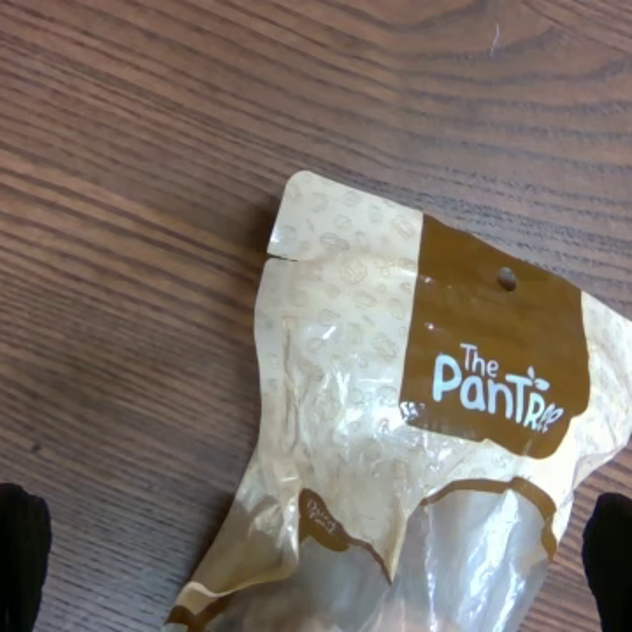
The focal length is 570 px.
The brown snack pouch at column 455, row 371 sits 8 cm from the gripper's fingertips.
